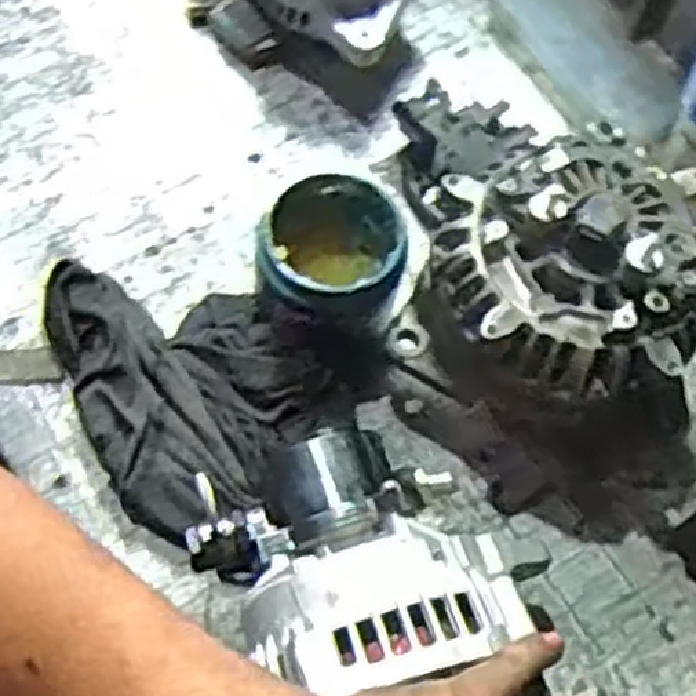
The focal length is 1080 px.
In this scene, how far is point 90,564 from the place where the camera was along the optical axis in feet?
1.401

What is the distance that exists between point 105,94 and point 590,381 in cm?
42.8

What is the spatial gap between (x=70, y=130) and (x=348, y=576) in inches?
16.42

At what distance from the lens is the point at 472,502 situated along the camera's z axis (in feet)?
2.237

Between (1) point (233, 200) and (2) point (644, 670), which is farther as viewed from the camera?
(1) point (233, 200)

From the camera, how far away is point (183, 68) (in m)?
0.805

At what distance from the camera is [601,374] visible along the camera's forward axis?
57.4 centimetres

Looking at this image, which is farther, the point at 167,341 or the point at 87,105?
the point at 87,105

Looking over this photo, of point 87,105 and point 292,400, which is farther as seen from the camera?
point 87,105

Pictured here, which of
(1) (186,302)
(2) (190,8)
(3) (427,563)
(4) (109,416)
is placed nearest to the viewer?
(3) (427,563)

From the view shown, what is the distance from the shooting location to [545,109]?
0.847 meters

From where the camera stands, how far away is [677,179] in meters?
0.609

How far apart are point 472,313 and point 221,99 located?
0.308m

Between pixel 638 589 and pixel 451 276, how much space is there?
228 millimetres

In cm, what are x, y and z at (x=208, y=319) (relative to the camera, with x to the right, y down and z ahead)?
(-9.0, -1.9, 69.2)

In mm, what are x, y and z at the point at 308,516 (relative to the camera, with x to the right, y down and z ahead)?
(-21, 85, 563)

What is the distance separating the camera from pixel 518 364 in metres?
0.579

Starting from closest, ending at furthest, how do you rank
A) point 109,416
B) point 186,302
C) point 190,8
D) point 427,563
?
point 427,563 < point 109,416 < point 186,302 < point 190,8

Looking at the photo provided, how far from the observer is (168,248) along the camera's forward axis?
0.738 meters

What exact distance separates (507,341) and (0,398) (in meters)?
0.326

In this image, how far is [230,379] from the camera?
0.668 metres

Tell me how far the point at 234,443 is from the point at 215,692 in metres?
0.246

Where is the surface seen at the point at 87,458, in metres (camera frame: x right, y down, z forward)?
(-0.163, 0.068, 0.670)
